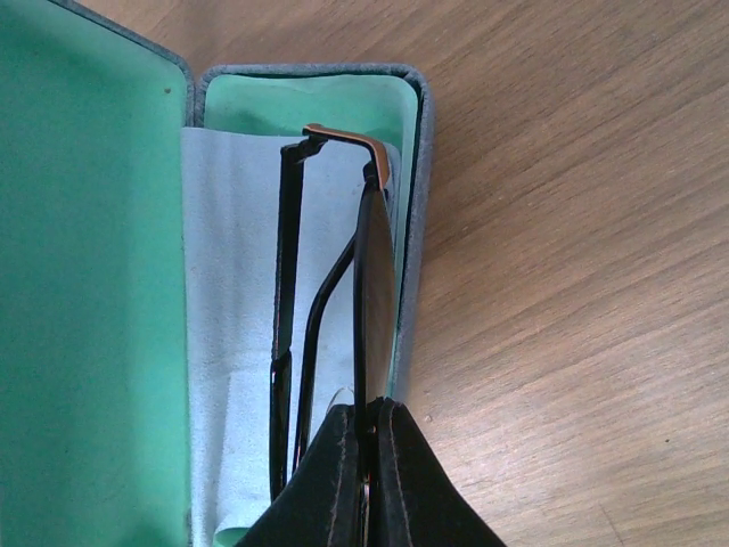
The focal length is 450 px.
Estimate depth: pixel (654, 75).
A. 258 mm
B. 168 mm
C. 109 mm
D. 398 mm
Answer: C
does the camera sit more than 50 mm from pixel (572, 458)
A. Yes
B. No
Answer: A
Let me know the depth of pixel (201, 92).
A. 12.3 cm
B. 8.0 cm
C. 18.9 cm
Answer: A
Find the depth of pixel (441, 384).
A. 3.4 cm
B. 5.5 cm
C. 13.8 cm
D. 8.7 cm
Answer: C
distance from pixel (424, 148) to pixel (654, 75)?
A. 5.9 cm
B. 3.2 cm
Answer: A
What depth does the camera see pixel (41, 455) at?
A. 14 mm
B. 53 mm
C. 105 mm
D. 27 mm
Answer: C
